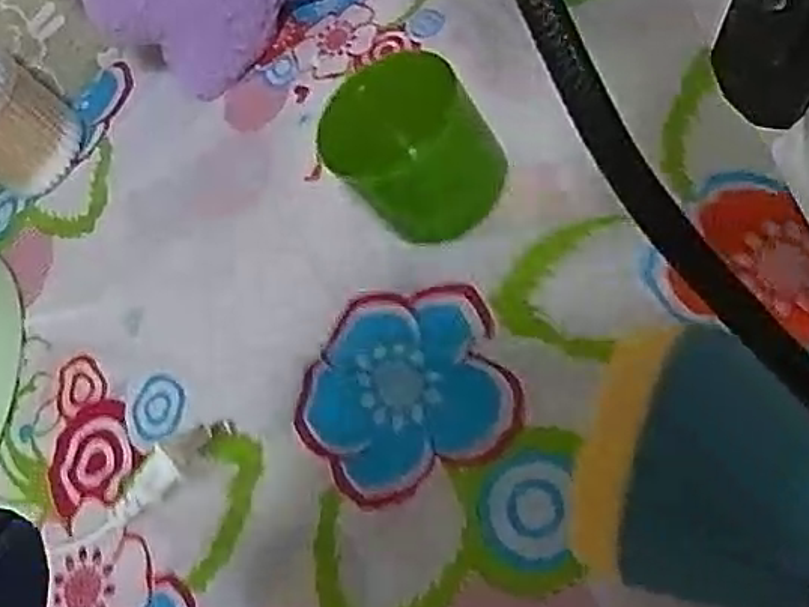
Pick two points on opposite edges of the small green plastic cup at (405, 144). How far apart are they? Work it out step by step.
Real size ≈ 6.7 cm
Edges: (359, 71), (461, 233)
Size in the image = √((461 - 359)² + (233 - 71)²) = 191 px
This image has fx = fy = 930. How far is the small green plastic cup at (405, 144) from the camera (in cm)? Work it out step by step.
Distance = focal length × real size / size in the image = 930 × 6.7 / 191 = 32.6 cm
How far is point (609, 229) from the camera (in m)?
0.297
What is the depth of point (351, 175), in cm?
29.6
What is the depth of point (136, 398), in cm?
35.7
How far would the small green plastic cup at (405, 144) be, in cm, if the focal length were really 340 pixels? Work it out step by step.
Distance = focal length × real size / size in the image = 340 × 6.7 / 191 = 11.9 cm
